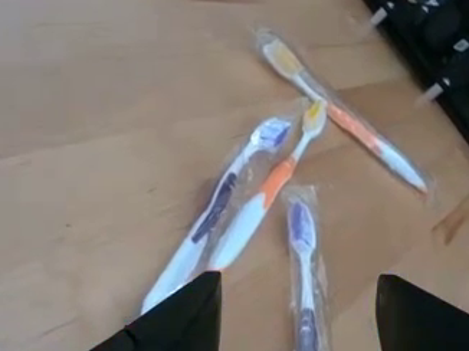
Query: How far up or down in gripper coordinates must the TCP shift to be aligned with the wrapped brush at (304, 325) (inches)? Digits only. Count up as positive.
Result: -3.4
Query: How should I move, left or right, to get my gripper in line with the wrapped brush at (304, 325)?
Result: right
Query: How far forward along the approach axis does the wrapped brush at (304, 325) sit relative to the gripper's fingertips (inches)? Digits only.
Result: 4.5
